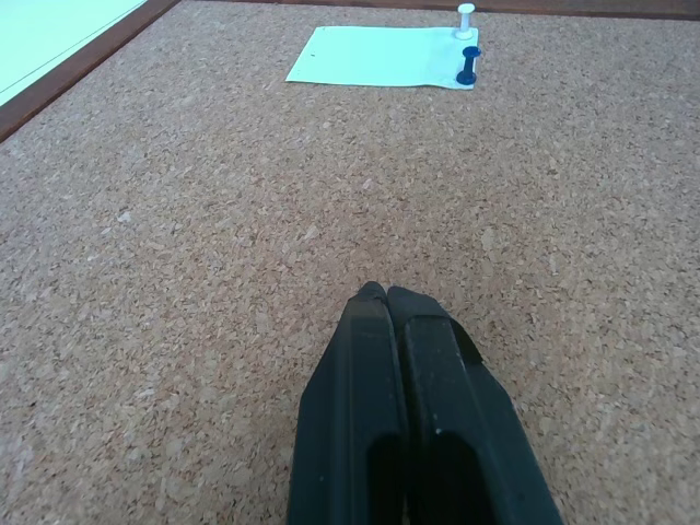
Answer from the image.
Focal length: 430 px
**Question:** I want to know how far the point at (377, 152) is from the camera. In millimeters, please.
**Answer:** 144

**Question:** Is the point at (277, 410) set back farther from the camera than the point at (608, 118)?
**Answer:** No.

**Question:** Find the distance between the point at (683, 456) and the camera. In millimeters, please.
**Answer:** 81

